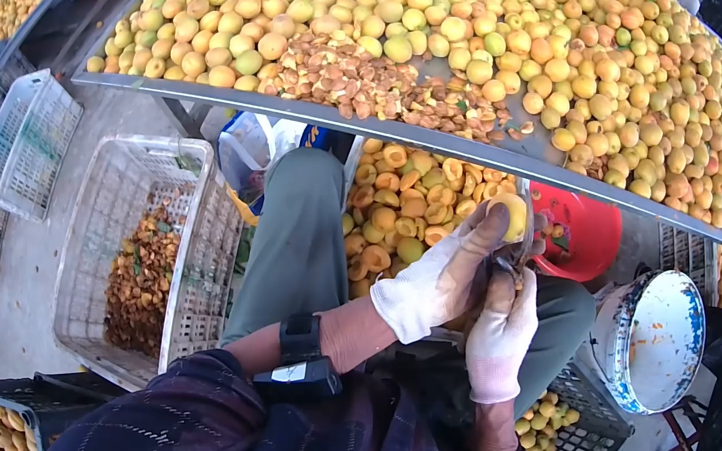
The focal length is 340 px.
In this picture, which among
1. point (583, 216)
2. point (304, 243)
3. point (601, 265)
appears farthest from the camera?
point (583, 216)

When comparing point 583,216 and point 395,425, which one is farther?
point 583,216

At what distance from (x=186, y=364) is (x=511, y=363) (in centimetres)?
27.3

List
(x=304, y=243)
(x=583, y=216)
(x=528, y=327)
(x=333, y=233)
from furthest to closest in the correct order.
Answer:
(x=583, y=216) → (x=333, y=233) → (x=304, y=243) → (x=528, y=327)

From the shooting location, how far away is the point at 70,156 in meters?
0.947

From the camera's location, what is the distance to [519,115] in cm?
52.0

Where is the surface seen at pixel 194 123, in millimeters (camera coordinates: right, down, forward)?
(-465, -272, 818)

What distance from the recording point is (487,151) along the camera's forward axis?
426 millimetres

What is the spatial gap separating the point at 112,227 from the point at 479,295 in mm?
881

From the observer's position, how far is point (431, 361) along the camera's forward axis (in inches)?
19.72

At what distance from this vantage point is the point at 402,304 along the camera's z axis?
10.93 inches

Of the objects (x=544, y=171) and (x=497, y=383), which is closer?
(x=497, y=383)

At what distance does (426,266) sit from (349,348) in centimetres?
10.0

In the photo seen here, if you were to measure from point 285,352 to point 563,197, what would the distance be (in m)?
0.931

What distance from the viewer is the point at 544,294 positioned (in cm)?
41.9

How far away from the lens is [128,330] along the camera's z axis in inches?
27.88

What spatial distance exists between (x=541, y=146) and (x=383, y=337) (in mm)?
421

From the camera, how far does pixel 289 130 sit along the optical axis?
2.767 feet

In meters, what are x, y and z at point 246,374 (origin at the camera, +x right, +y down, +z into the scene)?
(-0.101, 0.133, 0.265)

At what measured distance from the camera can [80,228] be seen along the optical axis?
0.597 meters

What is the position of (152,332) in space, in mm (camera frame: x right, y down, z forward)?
(-541, 291, 724)

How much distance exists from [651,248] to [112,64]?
1626mm

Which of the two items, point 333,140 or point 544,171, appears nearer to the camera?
point 544,171
